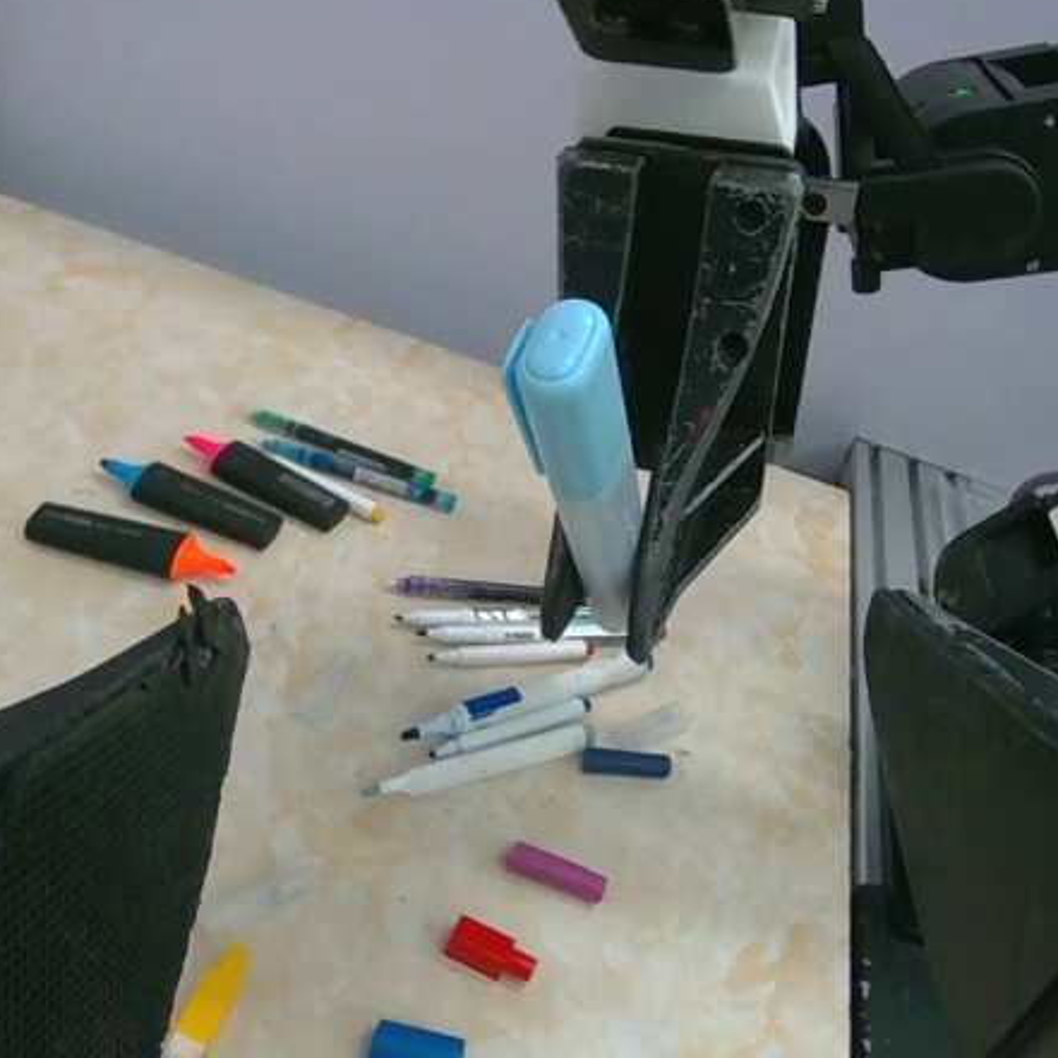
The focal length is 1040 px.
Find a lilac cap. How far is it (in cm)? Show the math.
Location: (533, 864)
Opposite edges: (506, 852), (604, 892)
Size in pixels = √((604 − 506)² + (892 − 852)²) = 106 px
Real size ≈ 4.3 cm
Distance = focal length × real size / size in pixels = 1040 × 4.3 / 106 = 42.2 cm
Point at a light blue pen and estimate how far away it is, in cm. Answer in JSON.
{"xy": [562, 375], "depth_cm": 19.0}
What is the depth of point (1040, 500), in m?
0.452
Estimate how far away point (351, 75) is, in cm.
71.1
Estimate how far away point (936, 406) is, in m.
0.758
